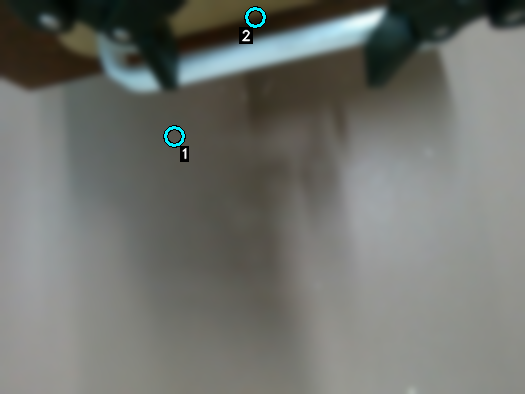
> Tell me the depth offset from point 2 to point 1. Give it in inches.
4.1 inches.
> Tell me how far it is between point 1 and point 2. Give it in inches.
5.6 inches.
